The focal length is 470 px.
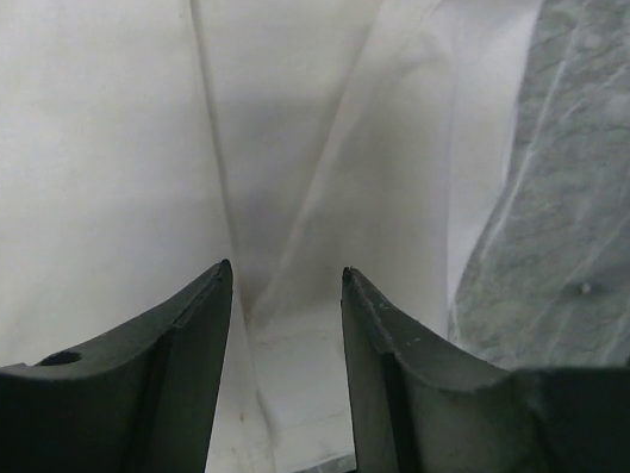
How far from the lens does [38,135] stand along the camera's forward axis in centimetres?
14.3

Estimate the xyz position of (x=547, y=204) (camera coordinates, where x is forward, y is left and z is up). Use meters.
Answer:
(0.237, -0.118, 0.016)

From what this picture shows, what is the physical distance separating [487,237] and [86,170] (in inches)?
7.04

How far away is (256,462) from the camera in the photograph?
195 mm

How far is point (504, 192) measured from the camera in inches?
8.82

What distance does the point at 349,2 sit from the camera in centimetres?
16.8

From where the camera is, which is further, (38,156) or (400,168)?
(400,168)

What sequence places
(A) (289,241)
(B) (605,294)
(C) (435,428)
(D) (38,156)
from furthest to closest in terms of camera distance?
(B) (605,294), (A) (289,241), (D) (38,156), (C) (435,428)

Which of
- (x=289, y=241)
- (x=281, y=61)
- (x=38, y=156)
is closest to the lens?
(x=38, y=156)

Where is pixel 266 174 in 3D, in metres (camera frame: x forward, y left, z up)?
(0.176, 0.019, 0.024)

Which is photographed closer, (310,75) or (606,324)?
(310,75)

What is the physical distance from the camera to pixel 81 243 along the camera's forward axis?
157mm

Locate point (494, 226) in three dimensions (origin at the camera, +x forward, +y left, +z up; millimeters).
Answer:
(228, -87, 5)

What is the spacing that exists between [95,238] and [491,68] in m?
0.153

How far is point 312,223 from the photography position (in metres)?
0.187

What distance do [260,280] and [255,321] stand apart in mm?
18

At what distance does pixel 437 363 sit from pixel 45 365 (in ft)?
0.202

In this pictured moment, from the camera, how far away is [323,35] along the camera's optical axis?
0.550ft

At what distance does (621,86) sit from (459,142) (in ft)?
0.382

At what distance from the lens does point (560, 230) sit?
0.246 meters

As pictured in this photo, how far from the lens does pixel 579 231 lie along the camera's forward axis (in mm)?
252

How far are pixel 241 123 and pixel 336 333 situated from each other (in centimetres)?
10.2

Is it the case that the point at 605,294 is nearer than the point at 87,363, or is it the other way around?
the point at 87,363
